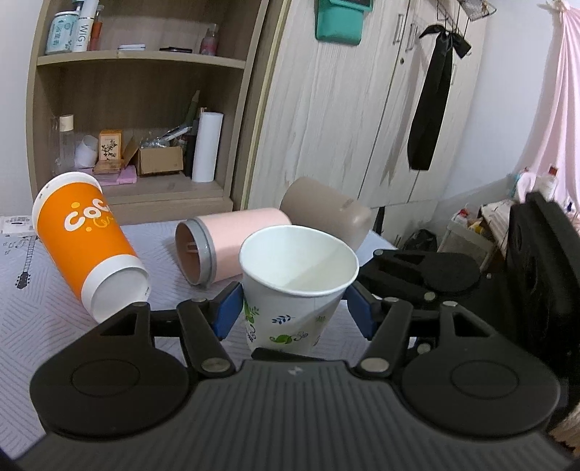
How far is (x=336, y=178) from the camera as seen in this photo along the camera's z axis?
0.763 metres

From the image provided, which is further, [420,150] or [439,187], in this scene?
[439,187]

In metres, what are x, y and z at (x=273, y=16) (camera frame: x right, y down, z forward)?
(-0.044, -0.452, 0.457)

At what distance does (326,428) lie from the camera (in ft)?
0.135

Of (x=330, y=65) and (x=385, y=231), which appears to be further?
(x=385, y=231)

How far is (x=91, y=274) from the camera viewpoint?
0.472 ft

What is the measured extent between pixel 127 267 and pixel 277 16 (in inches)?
22.03

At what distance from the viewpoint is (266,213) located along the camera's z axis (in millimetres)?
277

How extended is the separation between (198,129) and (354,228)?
49.1 centimetres

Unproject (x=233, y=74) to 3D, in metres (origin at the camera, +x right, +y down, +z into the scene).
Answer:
(-0.141, -0.357, 0.562)

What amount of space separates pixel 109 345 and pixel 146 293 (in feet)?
0.513

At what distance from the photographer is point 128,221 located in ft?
1.649

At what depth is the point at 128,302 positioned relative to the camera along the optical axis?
0.584ft

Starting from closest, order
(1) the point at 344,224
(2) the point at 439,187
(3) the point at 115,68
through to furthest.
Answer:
(1) the point at 344,224 < (3) the point at 115,68 < (2) the point at 439,187

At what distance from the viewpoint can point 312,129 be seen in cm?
63.0

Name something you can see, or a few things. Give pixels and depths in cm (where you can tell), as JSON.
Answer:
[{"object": "pink tumbler", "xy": [236, 246]}, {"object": "pale quilted bedspread", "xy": [43, 326]}, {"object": "orange cup", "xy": [85, 246], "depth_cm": 15.5}, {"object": "brown tumbler", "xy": [326, 214], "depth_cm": 32.3}]

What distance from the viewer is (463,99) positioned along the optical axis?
1014 mm

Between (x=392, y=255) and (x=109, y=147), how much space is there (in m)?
0.728
